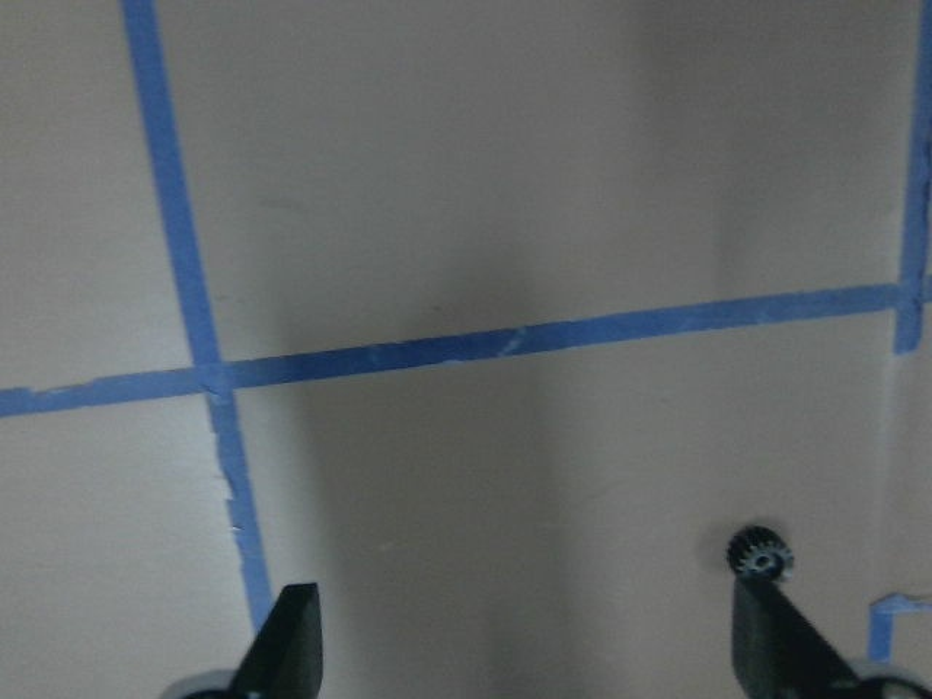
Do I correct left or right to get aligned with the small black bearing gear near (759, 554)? right
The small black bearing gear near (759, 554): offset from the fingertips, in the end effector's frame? right 0.092 m, down 0.025 m and forward 0.081 m
